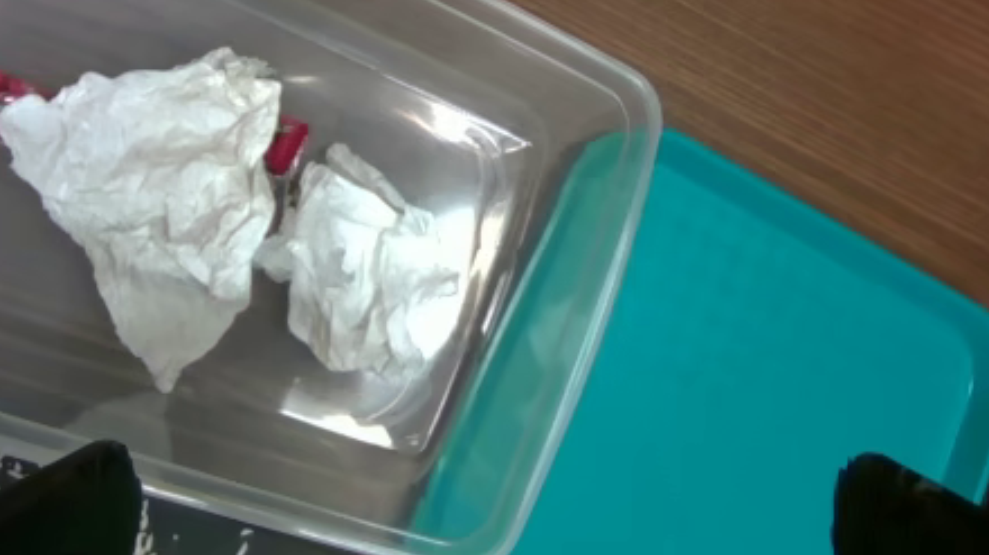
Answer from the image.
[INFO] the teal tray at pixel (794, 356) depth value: 15.7 inches
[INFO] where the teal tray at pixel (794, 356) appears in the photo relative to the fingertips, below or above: above
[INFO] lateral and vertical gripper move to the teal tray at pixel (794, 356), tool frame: 6.6 inches to the right and 6.7 inches down
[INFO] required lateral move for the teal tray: right
